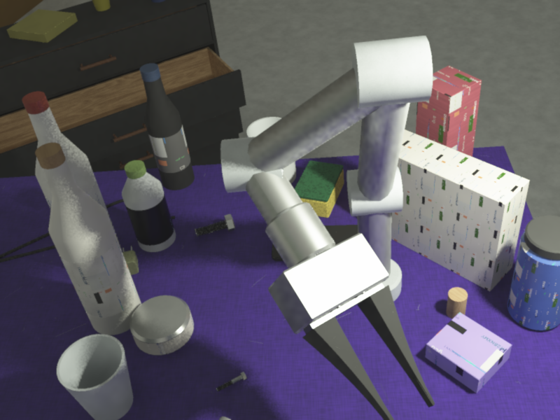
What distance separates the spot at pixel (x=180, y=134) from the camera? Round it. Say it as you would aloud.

one hundred nine centimetres

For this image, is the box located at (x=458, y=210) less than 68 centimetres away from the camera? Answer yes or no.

no

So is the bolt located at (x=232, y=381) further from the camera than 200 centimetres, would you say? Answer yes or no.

no

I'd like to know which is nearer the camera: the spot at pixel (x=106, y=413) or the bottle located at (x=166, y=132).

the spot at pixel (x=106, y=413)

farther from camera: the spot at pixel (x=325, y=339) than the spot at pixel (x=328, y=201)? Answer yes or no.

no

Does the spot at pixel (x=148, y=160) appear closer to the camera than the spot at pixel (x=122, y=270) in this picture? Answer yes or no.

no

